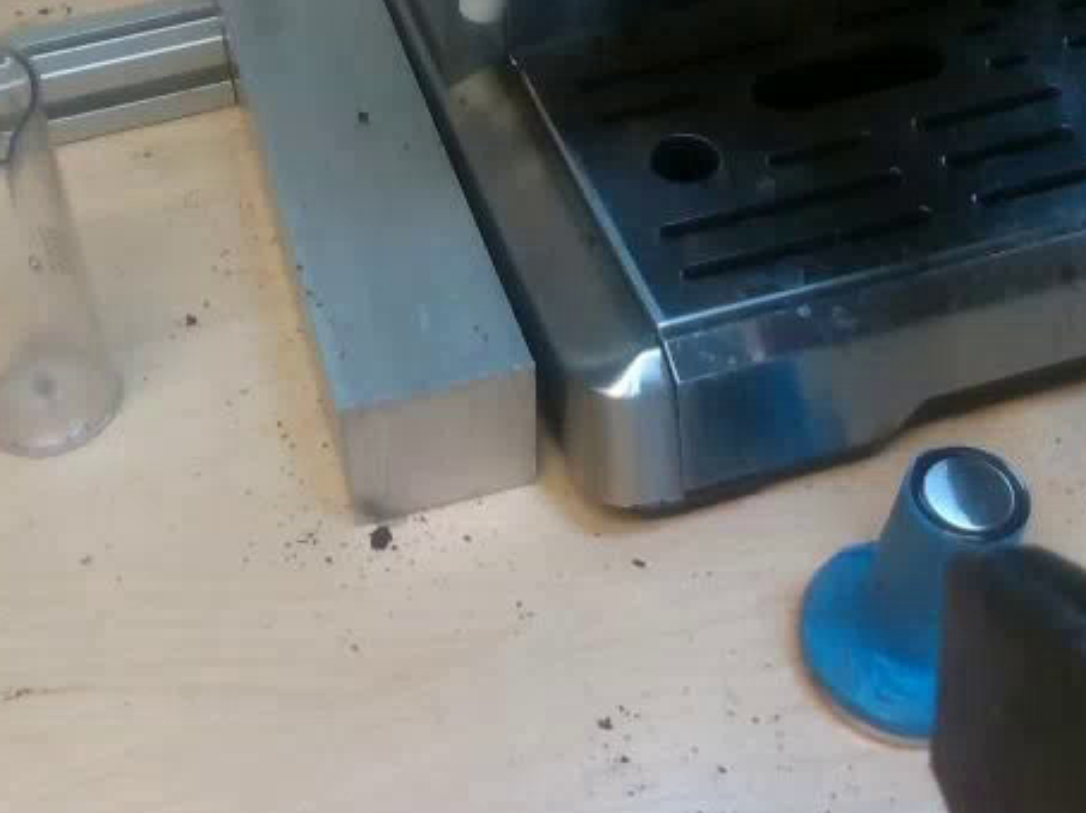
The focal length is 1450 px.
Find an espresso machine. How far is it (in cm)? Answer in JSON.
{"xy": [881, 161], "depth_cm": 38.4}
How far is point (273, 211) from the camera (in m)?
0.418
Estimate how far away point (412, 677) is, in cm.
35.9
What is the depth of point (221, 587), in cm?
38.2
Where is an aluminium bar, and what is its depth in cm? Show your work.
Location: (355, 161)
Endpoints: (253, 130), (417, 85)
Span in pixels = √((417 - 253)² + (130 - 85)²) = 170 px
Physical span ≈ 5.0 cm
Depth = focal length · physical span / span in pixels = 1450 · 5.0 / 170 = 42.6 cm
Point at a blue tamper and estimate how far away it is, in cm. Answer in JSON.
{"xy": [900, 615], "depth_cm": 32.5}
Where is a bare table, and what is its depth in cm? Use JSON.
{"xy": [187, 687], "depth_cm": 36.3}
